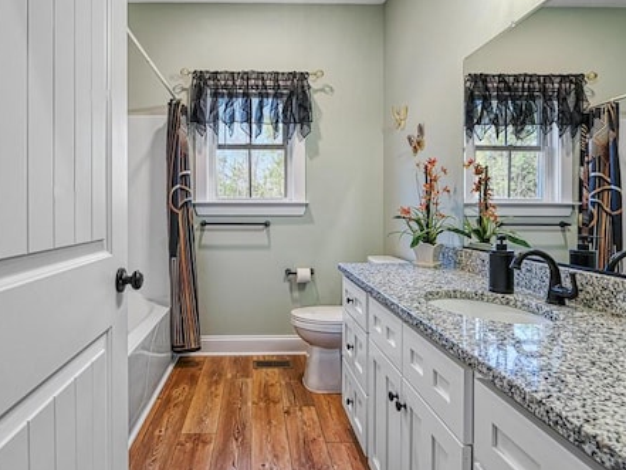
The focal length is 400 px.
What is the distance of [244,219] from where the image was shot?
9.90 feet

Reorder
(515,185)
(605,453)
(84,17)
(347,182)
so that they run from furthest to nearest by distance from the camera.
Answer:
(347,182), (515,185), (84,17), (605,453)

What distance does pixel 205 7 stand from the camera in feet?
9.50

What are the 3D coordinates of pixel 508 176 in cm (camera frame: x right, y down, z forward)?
(79, -24, 177)

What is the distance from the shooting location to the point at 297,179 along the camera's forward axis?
10.1ft

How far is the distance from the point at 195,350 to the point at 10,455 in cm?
235

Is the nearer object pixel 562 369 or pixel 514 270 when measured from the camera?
pixel 562 369

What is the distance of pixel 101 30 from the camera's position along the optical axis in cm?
84

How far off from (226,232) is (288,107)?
104cm

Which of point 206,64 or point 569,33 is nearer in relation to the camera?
point 569,33

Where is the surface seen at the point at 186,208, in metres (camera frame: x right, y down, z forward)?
(-0.89, -0.19, 2.71)

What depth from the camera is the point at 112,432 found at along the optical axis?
3.09 feet

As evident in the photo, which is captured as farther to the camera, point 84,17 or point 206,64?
point 206,64

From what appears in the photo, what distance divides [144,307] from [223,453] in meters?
1.29

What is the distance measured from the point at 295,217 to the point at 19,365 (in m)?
2.56

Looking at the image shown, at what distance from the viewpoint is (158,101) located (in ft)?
9.44

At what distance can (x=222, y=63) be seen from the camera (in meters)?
2.94

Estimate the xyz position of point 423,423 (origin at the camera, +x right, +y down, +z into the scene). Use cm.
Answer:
(29, 51, 116)

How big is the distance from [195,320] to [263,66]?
6.39ft

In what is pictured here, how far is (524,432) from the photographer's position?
29.8 inches

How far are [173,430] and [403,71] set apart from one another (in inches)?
102

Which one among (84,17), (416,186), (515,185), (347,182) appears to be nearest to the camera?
(84,17)

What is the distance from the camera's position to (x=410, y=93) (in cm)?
269
